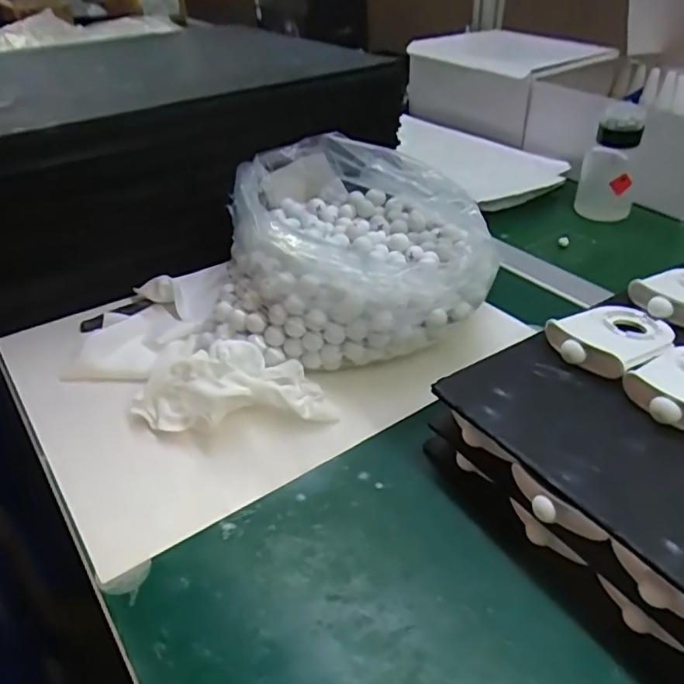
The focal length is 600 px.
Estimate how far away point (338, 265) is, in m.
0.464
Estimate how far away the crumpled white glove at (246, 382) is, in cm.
43.0
